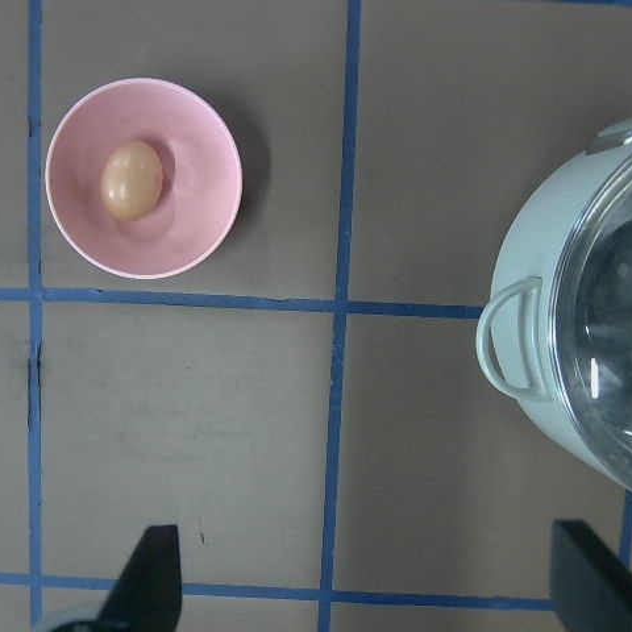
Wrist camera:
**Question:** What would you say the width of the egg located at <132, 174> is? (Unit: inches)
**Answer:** 1.7 inches

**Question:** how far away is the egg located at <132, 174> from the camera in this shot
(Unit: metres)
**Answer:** 0.435 metres

